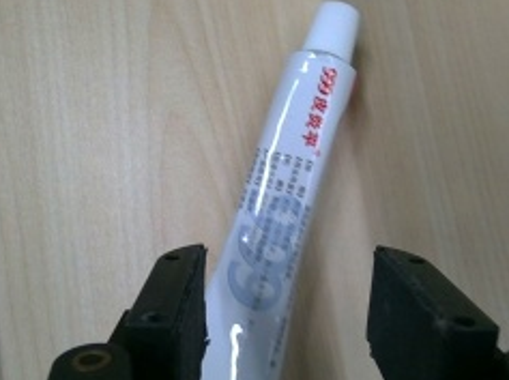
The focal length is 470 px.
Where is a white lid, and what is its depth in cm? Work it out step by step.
Pixel: (336, 24)
Edge pixels: (315, 23), (356, 35)
Size in the image = √((356 - 315)² + (35 - 23)²) = 43 px
Physical size ≈ 1.2 cm
Depth = focal length · physical size / size in the image = 470 · 1.2 / 43 = 13.1 cm
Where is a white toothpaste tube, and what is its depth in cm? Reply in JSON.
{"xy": [250, 286], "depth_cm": 12.8}
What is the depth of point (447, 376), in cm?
6.9
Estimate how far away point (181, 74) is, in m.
0.153
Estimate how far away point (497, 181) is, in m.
0.139
